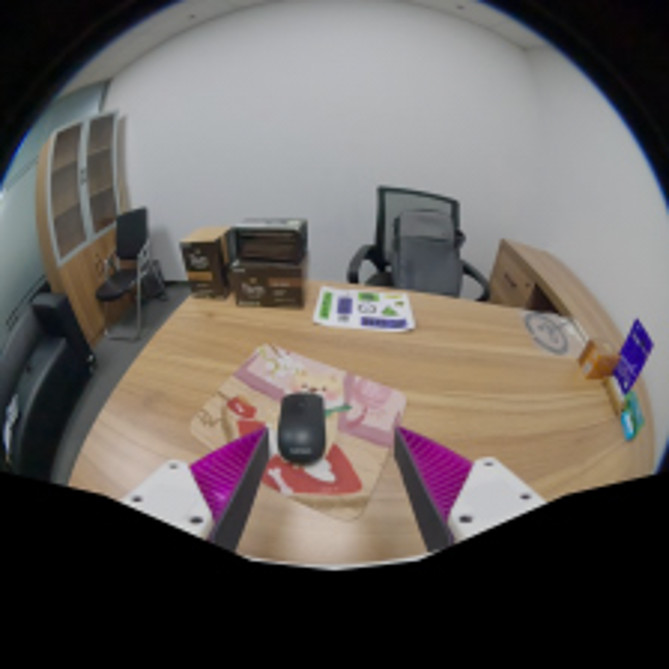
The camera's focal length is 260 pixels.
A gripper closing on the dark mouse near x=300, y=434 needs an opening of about 2.1 in.
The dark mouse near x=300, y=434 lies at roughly 11.3 in from the camera.
